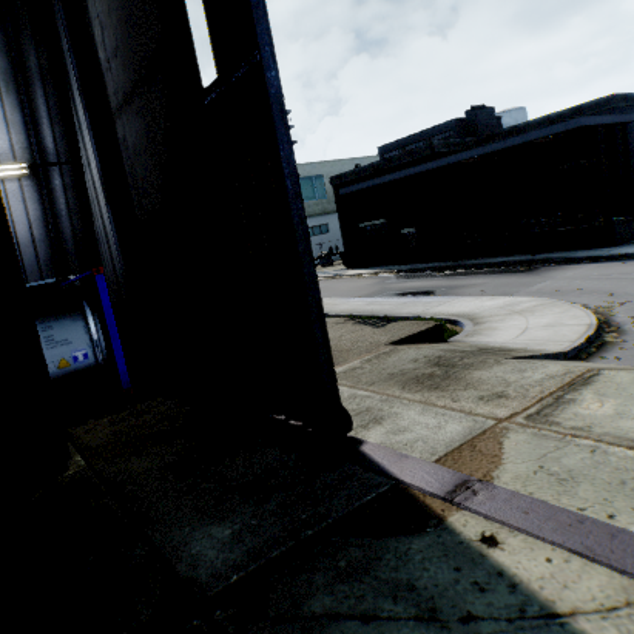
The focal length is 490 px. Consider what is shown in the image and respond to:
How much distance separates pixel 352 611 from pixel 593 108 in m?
29.5

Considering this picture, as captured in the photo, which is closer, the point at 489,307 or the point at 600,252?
the point at 489,307

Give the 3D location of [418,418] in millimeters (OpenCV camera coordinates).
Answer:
(1407, 1425, 7173)

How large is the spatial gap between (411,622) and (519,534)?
1.34 metres

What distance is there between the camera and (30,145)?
40.6 ft

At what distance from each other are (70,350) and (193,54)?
22.8ft

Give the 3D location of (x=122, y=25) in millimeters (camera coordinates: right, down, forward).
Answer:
(-3530, -5287, 8512)

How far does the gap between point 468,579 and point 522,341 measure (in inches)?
337

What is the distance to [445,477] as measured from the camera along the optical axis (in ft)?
17.8

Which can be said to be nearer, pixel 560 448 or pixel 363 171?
pixel 560 448

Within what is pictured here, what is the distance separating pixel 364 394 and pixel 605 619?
17.2ft

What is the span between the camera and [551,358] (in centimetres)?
1021

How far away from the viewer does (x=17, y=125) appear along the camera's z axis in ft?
39.6

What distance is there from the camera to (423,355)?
10206mm

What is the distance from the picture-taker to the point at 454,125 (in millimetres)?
32127

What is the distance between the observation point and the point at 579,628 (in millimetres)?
3445

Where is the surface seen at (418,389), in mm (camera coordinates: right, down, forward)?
(1638, 1176, 8332)

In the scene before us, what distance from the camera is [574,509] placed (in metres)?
4.66

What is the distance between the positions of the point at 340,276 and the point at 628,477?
3092 centimetres

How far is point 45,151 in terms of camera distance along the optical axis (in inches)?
497

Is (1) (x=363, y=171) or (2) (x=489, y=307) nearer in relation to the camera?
(2) (x=489, y=307)

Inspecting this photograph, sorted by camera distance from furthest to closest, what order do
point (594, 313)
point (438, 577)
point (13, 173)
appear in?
point (594, 313), point (13, 173), point (438, 577)

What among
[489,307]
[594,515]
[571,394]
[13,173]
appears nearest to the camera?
[594,515]
